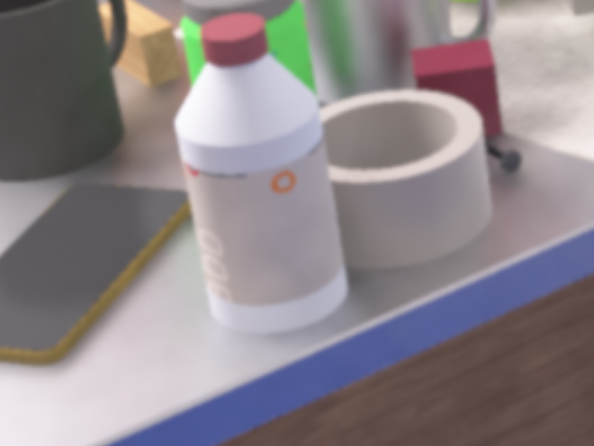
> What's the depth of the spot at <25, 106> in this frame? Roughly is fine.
1.14 m.
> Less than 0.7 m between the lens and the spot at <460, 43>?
Nope.
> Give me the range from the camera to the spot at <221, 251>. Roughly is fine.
0.97 m.
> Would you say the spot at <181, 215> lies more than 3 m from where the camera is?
Nope.
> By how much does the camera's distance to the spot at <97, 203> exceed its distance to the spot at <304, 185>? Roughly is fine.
0.15 m.
